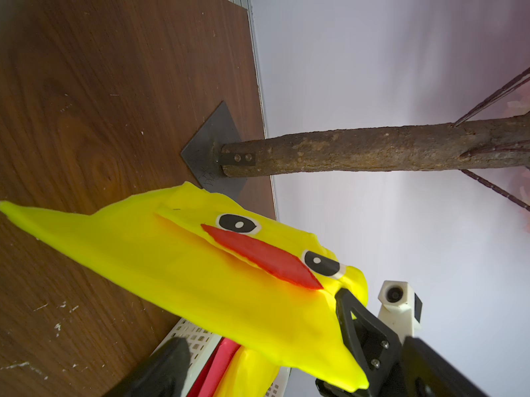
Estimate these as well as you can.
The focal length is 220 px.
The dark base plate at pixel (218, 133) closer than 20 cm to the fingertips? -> No
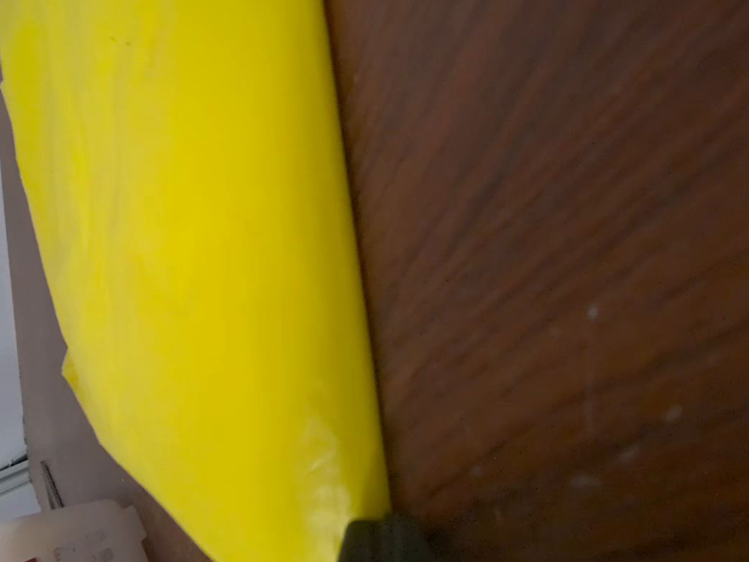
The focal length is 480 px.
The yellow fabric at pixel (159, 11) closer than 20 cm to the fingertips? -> Yes
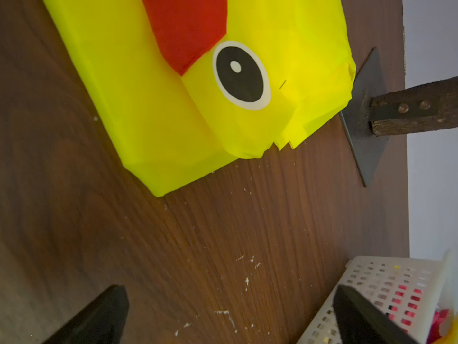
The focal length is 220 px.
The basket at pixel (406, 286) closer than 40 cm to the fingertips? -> Yes
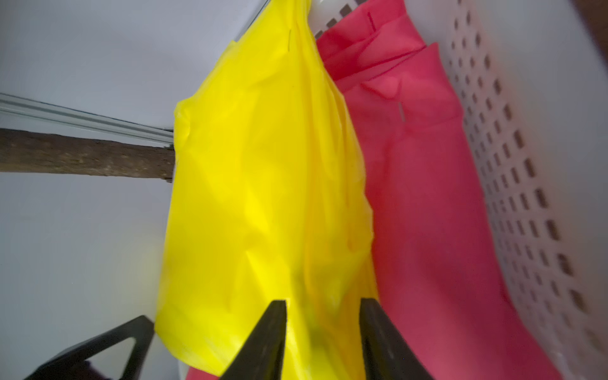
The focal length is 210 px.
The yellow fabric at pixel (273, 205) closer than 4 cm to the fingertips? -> No
